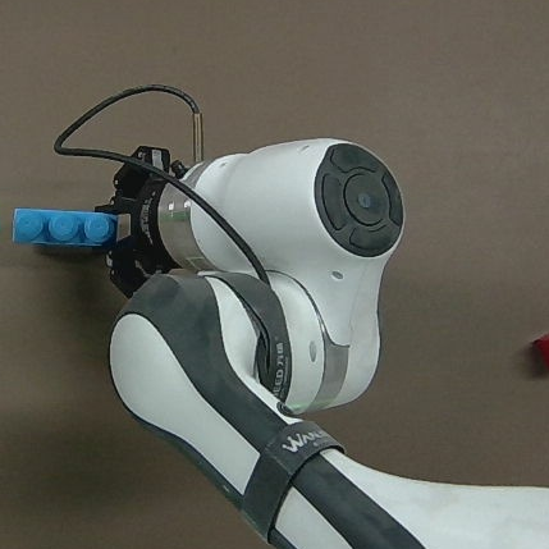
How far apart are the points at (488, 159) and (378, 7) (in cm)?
18.8
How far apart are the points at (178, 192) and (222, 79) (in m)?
0.282
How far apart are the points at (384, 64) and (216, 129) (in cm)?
18.2
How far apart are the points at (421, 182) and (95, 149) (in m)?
0.325
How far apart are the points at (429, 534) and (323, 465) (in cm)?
5.8
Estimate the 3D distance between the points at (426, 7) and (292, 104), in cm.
16.9
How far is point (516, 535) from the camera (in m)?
0.396
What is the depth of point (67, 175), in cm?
87.0
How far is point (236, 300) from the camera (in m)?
0.518
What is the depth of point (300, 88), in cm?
87.7
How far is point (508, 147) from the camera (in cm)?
87.2
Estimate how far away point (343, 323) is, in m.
0.537
